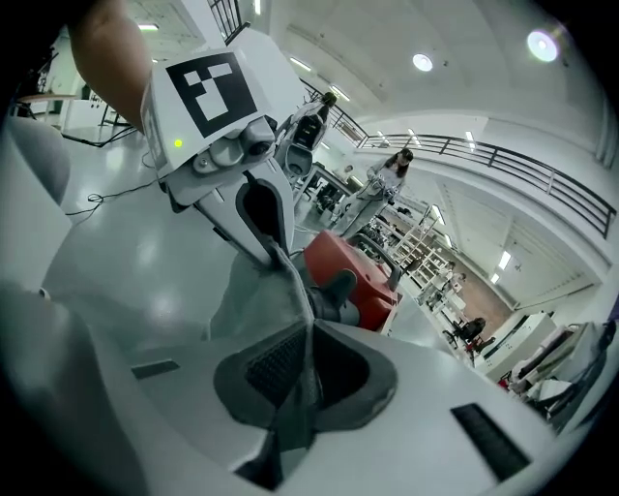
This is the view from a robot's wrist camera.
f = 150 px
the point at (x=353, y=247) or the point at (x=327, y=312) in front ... the point at (x=327, y=312)
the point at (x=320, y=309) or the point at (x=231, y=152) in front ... the point at (x=231, y=152)
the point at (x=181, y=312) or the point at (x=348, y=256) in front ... the point at (x=348, y=256)
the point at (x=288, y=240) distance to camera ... 17.0 cm
